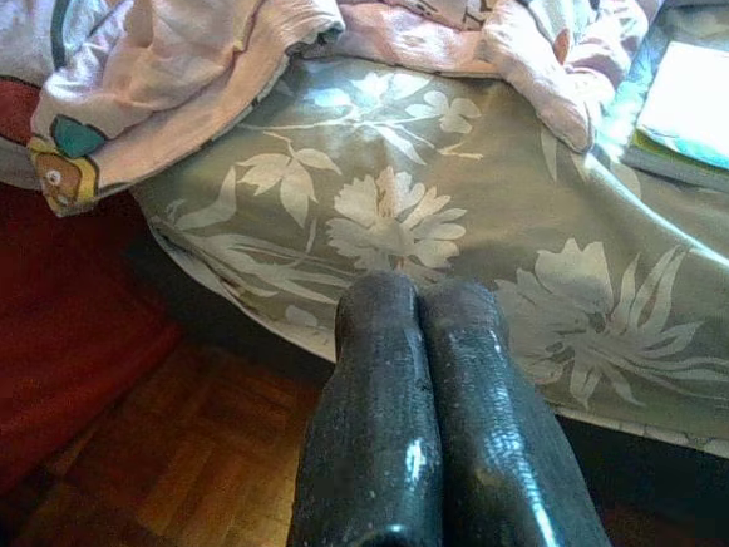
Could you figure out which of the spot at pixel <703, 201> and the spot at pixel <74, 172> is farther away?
spot at pixel <74, 172>

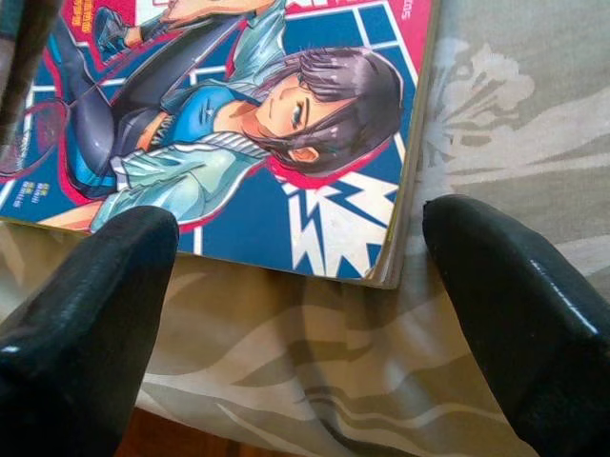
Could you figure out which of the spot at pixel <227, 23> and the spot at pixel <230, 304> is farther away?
spot at pixel <227, 23>

